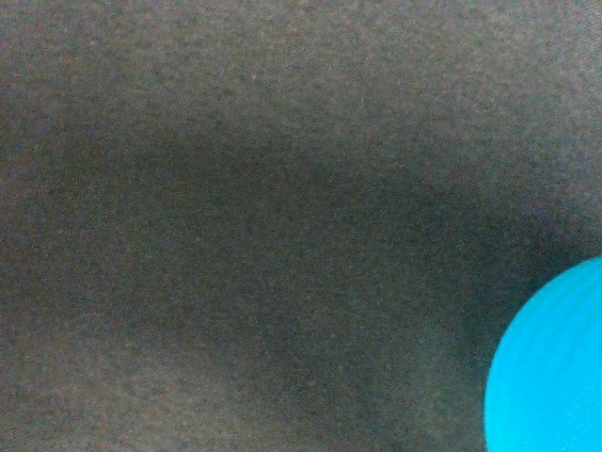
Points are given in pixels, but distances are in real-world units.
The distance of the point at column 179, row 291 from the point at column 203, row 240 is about 1.2 centimeters.
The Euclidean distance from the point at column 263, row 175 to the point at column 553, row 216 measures 6.1 centimeters.
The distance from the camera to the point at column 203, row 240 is 12.2 centimeters.
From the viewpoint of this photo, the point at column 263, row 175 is 12.1 centimeters away.
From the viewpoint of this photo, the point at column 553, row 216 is 12.0 centimeters away.
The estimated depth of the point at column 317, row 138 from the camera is 12.1 centimeters.
